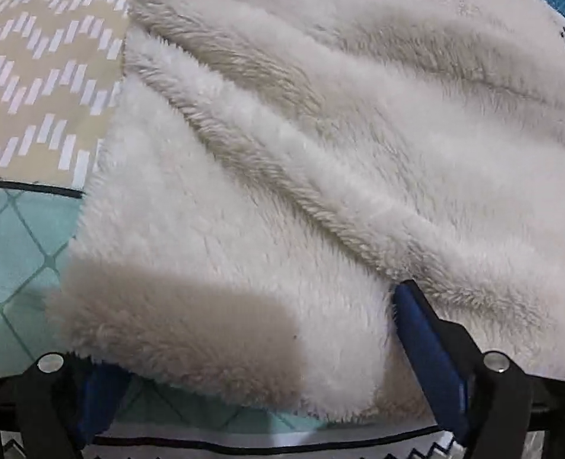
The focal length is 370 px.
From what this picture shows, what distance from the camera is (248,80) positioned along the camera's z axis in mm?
115

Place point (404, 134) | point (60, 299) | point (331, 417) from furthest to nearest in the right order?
point (404, 134)
point (331, 417)
point (60, 299)

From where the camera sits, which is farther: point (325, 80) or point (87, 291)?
point (325, 80)

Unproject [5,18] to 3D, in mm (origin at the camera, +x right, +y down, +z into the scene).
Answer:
(-159, -117, 137)

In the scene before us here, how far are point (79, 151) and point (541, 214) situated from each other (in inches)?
7.60

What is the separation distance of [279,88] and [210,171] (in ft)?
0.12

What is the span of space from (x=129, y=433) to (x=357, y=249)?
0.09 meters

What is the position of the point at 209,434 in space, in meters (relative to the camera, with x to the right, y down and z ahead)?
(-0.023, 0.068, 0.105)

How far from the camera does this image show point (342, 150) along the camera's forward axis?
0.379 ft

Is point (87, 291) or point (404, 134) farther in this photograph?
point (404, 134)

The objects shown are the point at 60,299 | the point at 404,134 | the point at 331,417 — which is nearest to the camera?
the point at 60,299

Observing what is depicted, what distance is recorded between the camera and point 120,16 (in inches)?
6.25

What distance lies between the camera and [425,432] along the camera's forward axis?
0.395ft

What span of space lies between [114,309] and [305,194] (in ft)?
0.20

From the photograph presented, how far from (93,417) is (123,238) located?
0.152ft

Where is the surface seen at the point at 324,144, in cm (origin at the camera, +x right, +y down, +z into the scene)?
(1.4, -2.7, 11.5)

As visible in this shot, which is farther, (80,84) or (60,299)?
(80,84)

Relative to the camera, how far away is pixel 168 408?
4.12 inches

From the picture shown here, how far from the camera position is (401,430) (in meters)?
0.12

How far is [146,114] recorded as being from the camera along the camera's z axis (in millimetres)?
106

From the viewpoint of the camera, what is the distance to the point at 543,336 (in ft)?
0.36

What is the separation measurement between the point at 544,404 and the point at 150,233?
0.11 metres

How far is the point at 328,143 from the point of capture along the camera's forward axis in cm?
11.5
